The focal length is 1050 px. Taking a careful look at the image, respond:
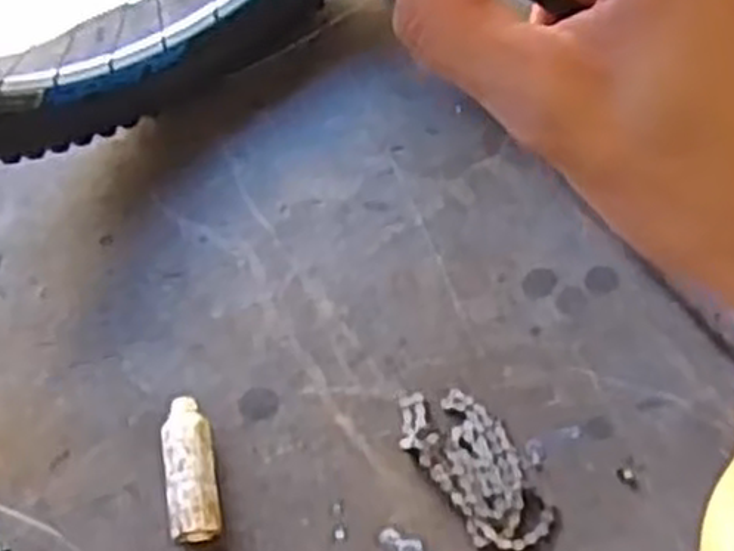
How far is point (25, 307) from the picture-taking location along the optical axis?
37.56 inches

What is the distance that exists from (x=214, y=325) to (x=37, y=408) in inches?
6.55

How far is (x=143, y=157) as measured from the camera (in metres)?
1.027

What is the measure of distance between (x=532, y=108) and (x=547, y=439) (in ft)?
2.308

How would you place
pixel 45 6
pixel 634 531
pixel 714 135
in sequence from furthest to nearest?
1. pixel 45 6
2. pixel 634 531
3. pixel 714 135

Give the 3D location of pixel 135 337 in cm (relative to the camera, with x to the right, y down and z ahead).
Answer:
(-20.6, 5.5, 94.7)

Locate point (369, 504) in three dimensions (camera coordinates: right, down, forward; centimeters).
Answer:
(0.3, 19.0, 87.4)

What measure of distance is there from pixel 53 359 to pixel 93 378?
42 millimetres

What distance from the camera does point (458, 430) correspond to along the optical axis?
896mm

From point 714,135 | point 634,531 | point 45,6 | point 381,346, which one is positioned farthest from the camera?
point 45,6

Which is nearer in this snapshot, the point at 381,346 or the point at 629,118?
the point at 629,118

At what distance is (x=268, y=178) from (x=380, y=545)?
0.376 metres

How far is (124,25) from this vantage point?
3.616ft

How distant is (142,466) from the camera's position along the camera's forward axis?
89.4 cm

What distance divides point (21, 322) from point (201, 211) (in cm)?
19.0

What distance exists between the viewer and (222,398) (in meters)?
0.918

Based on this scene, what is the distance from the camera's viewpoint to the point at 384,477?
88.1 cm

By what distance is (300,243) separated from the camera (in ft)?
3.269

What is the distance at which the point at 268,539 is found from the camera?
2.836 feet

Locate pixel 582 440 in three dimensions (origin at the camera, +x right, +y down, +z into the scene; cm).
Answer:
(18.6, 14.3, 89.8)

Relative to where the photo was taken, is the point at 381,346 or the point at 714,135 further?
the point at 381,346

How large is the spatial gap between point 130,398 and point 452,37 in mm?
743

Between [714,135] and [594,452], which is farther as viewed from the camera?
[594,452]
